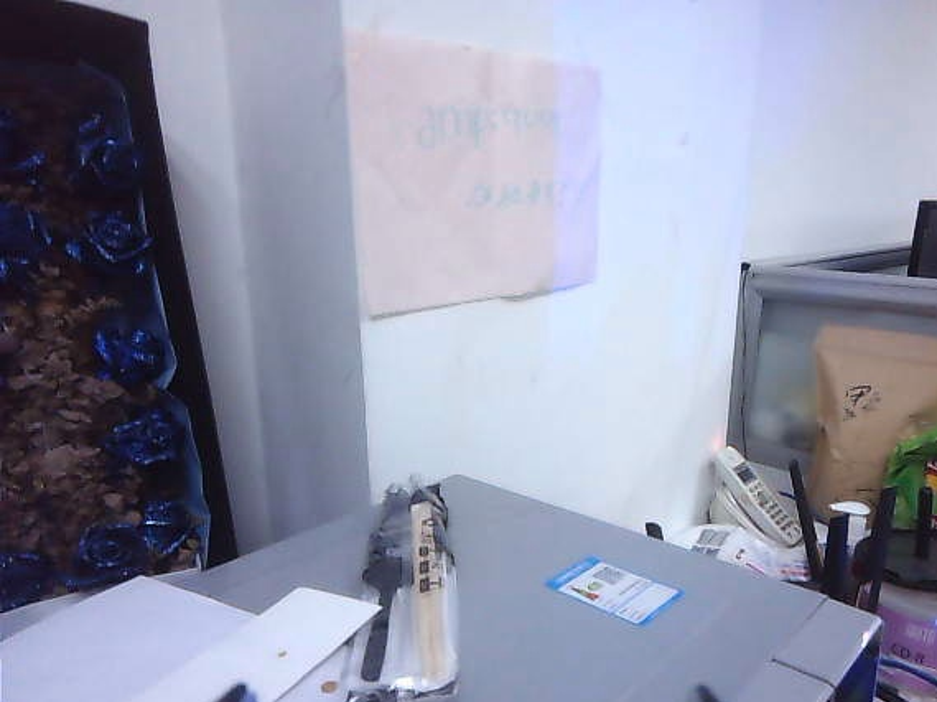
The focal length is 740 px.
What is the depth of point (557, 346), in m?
0.771
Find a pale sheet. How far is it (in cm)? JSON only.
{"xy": [468, 183], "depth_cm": 64.7}
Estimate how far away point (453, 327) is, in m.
0.665
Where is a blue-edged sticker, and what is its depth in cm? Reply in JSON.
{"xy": [613, 590], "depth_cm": 41.3}
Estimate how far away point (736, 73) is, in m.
0.915
